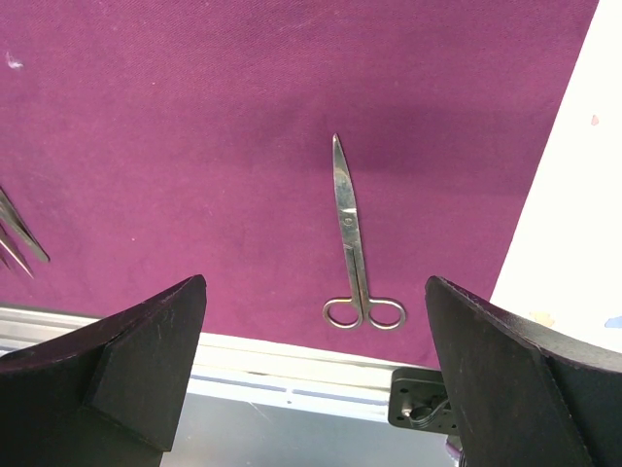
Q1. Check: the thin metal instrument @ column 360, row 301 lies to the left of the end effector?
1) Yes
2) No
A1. 2

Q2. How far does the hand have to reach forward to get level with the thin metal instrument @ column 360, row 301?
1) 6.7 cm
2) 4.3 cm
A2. 2

